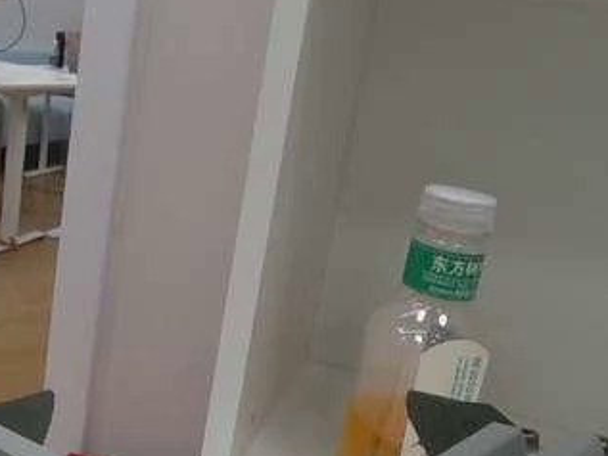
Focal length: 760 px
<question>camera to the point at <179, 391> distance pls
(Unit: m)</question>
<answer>0.741</answer>
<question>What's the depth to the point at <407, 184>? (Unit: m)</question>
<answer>0.643</answer>
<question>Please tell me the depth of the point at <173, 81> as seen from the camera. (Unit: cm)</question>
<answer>68.0</answer>
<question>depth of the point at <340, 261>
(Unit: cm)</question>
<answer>66.7</answer>
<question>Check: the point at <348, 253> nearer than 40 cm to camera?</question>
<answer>no</answer>
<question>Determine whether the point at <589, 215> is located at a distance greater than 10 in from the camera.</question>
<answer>yes</answer>
